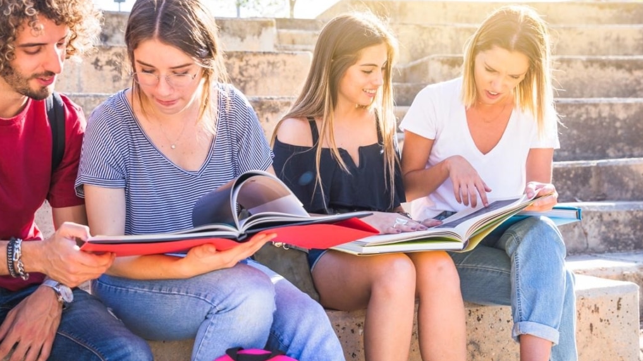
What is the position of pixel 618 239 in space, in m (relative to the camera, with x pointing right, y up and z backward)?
(1.43, -0.29, -3.70)

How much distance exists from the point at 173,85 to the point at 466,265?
40.6 inches

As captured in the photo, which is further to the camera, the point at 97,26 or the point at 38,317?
the point at 97,26

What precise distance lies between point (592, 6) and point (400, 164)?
5762 mm

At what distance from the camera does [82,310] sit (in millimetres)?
1728

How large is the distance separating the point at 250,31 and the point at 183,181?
3.71m

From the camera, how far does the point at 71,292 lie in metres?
1.75

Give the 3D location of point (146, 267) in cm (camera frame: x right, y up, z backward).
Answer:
(-39, -20, -169)

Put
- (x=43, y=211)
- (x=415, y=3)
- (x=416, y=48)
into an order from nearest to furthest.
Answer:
(x=43, y=211) < (x=416, y=48) < (x=415, y=3)

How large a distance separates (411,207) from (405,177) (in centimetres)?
22

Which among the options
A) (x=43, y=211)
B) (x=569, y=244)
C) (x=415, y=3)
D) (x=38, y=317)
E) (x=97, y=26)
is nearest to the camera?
(x=38, y=317)

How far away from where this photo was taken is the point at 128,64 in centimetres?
193

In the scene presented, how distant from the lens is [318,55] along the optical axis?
97.8 inches

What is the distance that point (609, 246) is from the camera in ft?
12.1

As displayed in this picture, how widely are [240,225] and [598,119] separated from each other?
353 centimetres

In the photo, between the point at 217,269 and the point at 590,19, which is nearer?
the point at 217,269

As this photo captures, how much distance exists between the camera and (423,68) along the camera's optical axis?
519 cm

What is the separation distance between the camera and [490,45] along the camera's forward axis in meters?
2.51

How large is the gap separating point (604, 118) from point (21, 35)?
12.0ft

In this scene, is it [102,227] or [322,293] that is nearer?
[102,227]

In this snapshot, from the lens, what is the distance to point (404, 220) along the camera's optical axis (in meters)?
2.22

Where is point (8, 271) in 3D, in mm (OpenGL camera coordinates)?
(-677, -197, -1605)

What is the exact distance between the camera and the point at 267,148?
207cm
